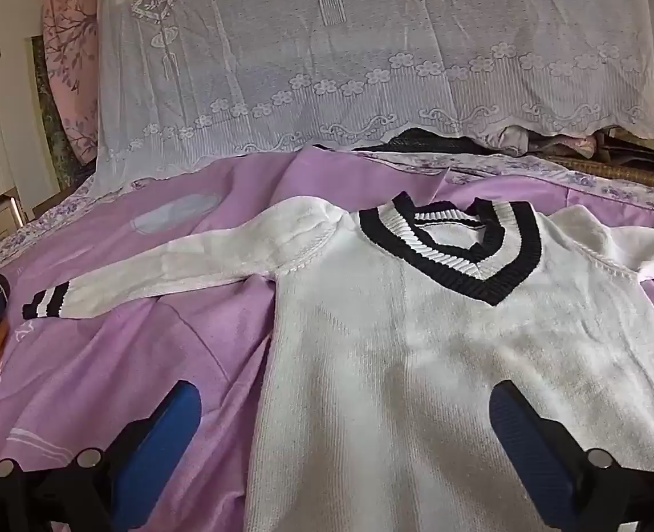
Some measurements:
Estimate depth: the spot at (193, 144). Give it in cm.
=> About 83.9 cm.
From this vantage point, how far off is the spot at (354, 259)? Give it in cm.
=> About 33.4 cm.
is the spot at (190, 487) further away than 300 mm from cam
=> Nope.
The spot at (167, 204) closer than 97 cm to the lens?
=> Yep.
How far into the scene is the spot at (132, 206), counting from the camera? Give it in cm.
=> About 62.7 cm.
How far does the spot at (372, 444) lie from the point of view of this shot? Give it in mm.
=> About 168 mm.
